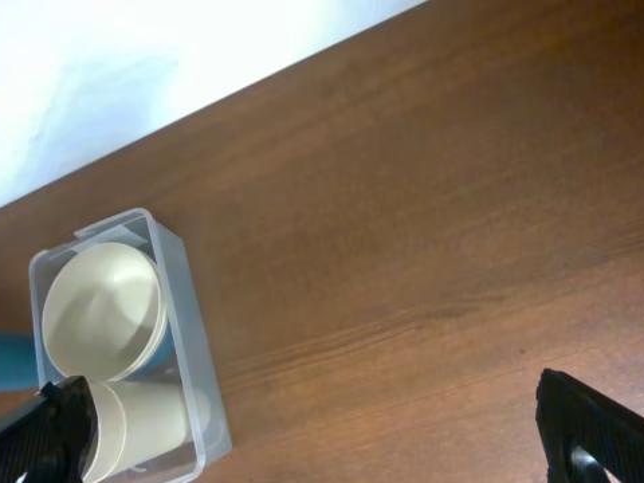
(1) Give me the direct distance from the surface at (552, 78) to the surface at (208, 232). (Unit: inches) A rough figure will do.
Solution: Around 19 inches
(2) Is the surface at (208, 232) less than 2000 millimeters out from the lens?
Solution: Yes
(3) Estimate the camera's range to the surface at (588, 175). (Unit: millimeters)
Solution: Around 508 millimeters
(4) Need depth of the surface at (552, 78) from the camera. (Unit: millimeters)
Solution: Around 549 millimeters
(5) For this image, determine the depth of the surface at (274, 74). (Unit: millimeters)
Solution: Around 653 millimeters
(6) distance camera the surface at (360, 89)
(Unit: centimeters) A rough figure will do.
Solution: Around 61 centimeters
